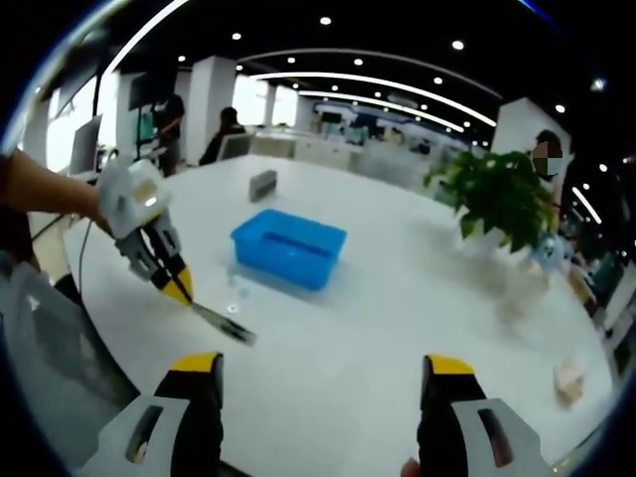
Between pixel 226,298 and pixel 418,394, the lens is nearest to pixel 418,394.
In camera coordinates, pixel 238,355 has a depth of 208 mm.
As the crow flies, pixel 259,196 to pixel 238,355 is 464 mm.
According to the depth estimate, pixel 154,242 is 199 mm from the camera.
